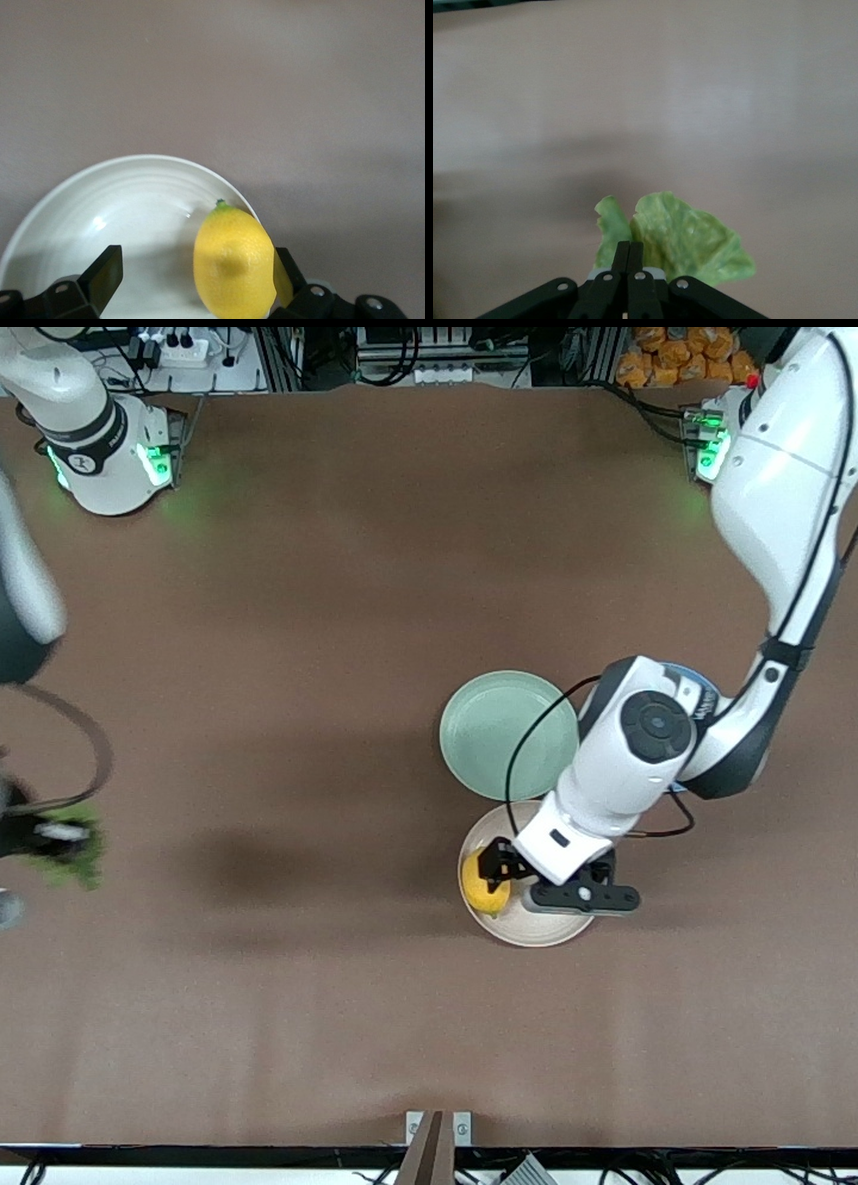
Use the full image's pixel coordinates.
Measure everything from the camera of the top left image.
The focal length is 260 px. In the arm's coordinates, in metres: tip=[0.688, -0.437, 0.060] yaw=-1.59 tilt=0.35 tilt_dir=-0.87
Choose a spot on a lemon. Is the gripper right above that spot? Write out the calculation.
Lemon: pixel (234, 266)
Going straight down, the gripper lands at: (192, 252)
Error right in the picture: about 0.023 m
Error up in the picture: about -0.006 m
Picture right, in the arm's axes = (cos(yaw), sin(yaw)) = (cos(-1.59), sin(-1.59)) = (-0.019, -1.000)
Picture up, in the arm's axes = (-sin(yaw), cos(yaw)) = (1.000, -0.019)
Move = error right * picture right + error up * picture up = 0.023 * (-0.019, -1.000) + (-0.006) * (1.000, -0.019) = (-0.006, -0.023) m
Target = tip + move = (0.688, -0.437) + (-0.006, -0.023) = (0.682, -0.460) m
Length of the move = sqrt((-0.006)^2 + (-0.023)^2) = 0.024 m
Lined up (within 0.02 m)? 0.024 >= 0.02, so no
